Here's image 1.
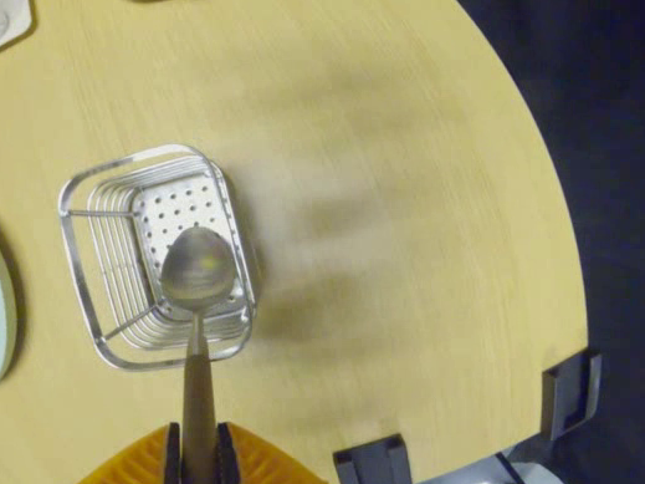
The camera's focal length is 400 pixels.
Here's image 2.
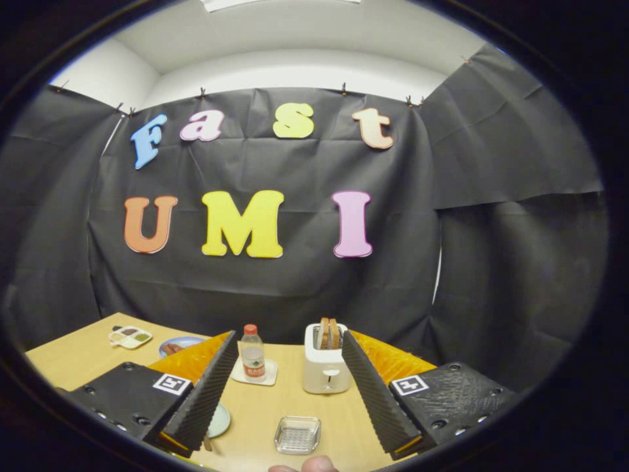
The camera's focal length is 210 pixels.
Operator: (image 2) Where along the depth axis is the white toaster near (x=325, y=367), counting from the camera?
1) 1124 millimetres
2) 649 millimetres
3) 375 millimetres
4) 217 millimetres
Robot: 3
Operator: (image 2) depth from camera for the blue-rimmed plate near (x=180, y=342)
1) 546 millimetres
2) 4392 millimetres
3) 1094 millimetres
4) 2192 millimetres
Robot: 1
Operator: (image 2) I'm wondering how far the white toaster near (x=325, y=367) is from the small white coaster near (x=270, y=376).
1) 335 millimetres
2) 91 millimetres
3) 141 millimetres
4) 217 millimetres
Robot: 4
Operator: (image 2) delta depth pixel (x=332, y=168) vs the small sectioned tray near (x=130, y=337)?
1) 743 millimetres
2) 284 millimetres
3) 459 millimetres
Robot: 3
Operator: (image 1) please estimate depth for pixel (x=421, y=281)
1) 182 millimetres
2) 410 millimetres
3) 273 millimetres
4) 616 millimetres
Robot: 3
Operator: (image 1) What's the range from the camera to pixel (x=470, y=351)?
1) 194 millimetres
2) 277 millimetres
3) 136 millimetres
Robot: 2
